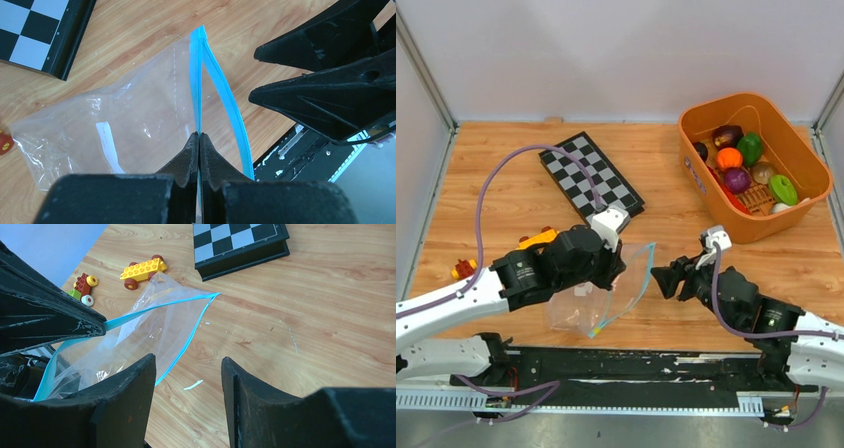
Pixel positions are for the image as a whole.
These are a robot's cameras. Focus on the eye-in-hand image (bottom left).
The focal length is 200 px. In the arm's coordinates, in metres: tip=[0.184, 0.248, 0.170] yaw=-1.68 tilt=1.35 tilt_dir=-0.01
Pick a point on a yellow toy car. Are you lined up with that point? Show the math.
Yellow toy car: at (142, 270)
Spot straight below the gripper: (237, 393)
Offset right in the picture ≈ -0.174 m
Offset up in the picture ≈ 0.262 m
Picture right, in the arm's axes = (cos(yaw), sin(yaw)) = (cos(-1.68), sin(-1.68)) = (-0.109, -0.994)
Picture up, in the arm's axes = (-sin(yaw), cos(yaw)) = (0.994, -0.109)
Move = offset right × picture right + offset up × picture up = -0.174 × (-0.109, -0.994) + 0.262 × (0.994, -0.109) = (0.279, 0.144) m
Target = tip + move = (0.184, 0.248) + (0.279, 0.144) = (0.463, 0.392) m
Distance to move = √(0.279² + 0.144²) = 0.314 m
Lined up (within 0.02 m)? 0.314 ≥ 0.02, so no
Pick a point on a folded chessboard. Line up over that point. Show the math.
Folded chessboard: at (240, 242)
Spot straight below the gripper: (237, 393)
Offset right in the picture ≈ 0.036 m
Offset up in the picture ≈ 0.239 m
Picture right, in the arm's axes = (cos(yaw), sin(yaw)) = (cos(-1.68), sin(-1.68)) = (-0.109, -0.994)
Picture up, in the arm's axes = (-sin(yaw), cos(yaw)) = (0.994, -0.109)
Move = offset right × picture right + offset up × picture up = 0.036 × (-0.109, -0.994) + 0.239 × (0.994, -0.109) = (0.234, -0.062) m
Target = tip + move = (0.184, 0.248) + (0.234, -0.062) = (0.418, 0.186) m
Distance to move = √(0.234² + (-0.062)²) = 0.242 m
Lined up before moving (within 0.02 m)? 0.242 ≥ 0.02, so no
